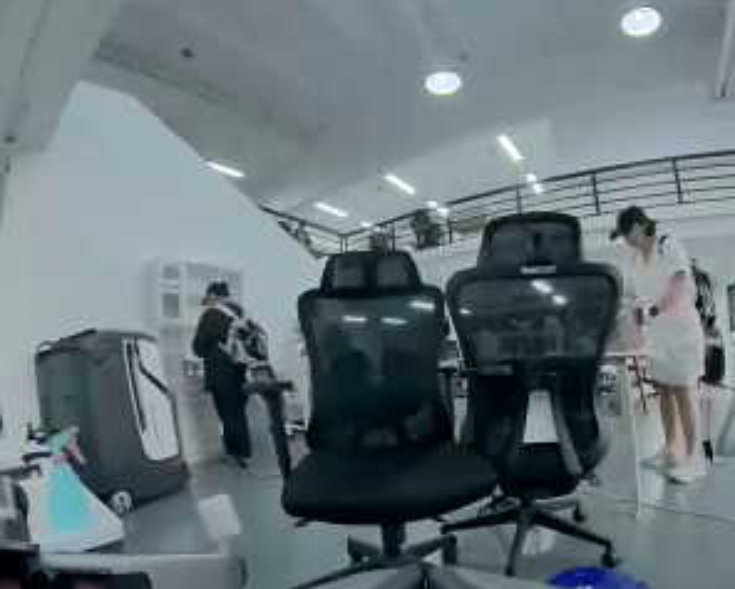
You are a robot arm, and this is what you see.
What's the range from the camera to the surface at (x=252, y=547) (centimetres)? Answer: roughly 136cm
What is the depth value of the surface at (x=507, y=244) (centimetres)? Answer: roughly 104cm
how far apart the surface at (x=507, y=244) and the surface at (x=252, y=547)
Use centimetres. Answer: roughly 156cm
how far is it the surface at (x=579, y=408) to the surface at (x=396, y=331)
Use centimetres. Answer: roughly 65cm
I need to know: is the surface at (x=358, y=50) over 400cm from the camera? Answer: yes
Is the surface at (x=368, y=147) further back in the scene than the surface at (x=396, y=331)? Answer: yes
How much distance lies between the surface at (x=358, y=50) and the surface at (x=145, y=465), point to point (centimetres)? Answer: roughly 608cm
